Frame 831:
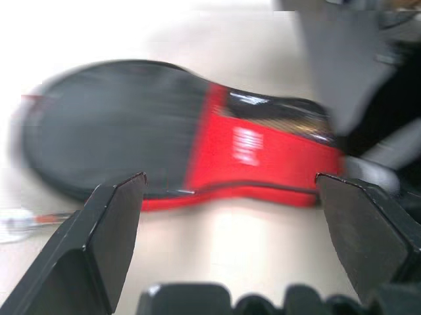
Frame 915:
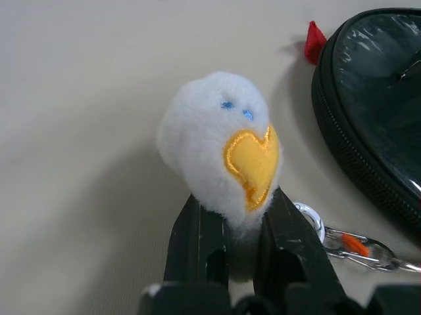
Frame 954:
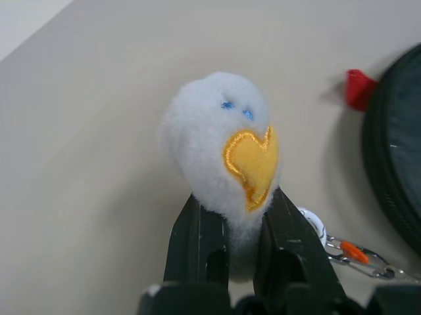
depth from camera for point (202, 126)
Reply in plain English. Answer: Somewhere near 7.0 cm.
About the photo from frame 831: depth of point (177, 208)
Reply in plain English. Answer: 18.9 cm.
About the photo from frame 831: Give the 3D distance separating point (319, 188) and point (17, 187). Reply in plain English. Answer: About 20.4 cm.
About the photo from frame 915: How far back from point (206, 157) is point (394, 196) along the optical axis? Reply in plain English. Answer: I'd say 4.2 cm.
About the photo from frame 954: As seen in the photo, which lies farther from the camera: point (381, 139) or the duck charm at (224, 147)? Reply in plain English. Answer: It would be point (381, 139).
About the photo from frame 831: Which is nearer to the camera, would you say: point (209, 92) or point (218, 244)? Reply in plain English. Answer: Point (218, 244) is closest.
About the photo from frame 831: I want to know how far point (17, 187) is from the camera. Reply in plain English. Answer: Roughly 18.8 cm.
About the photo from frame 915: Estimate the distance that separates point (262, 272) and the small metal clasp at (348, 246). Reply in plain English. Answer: Best guess: 6.1 cm.
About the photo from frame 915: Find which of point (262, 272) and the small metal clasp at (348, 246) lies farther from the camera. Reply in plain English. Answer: The small metal clasp at (348, 246) is deeper.
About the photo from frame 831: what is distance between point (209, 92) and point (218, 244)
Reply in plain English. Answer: That's roughly 14.4 cm.
